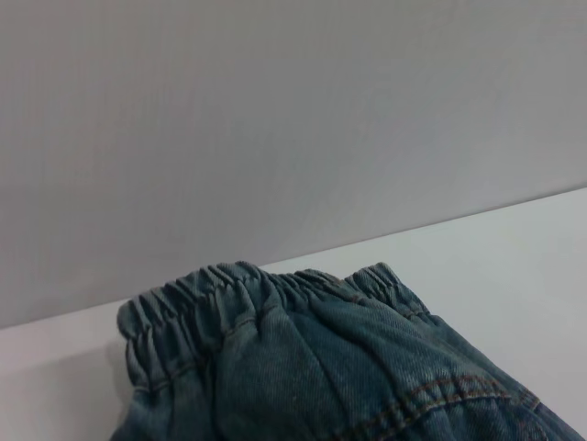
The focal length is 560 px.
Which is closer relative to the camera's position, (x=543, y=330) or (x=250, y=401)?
(x=250, y=401)

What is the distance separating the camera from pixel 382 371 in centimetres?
21.4

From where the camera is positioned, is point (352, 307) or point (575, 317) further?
point (575, 317)

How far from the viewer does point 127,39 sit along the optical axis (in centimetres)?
23.3

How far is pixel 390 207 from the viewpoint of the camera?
41.8 centimetres

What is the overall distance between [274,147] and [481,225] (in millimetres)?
239

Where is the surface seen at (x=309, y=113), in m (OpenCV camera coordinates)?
(0.012, -0.062, 0.313)

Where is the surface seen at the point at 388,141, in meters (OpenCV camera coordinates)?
(0.066, -0.053, 0.366)

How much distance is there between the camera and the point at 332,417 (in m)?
0.209

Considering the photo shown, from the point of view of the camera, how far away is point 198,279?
264mm

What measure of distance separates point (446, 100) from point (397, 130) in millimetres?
39

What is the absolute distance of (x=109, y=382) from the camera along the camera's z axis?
28.7 centimetres

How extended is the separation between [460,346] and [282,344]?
0.110m

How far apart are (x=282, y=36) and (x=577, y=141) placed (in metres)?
0.349

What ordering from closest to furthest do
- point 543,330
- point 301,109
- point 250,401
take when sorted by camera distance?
point 250,401
point 301,109
point 543,330

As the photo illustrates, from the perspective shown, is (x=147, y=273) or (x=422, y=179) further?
(x=422, y=179)

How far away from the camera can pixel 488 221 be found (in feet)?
1.583

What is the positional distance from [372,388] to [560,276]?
29.7cm

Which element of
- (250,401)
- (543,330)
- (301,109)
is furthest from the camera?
(543,330)

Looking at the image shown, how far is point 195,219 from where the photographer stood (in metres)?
0.324

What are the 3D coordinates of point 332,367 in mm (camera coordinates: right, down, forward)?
(18, 56, 218)

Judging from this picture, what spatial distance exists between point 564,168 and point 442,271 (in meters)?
0.201

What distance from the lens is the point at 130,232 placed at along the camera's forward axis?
30.6cm
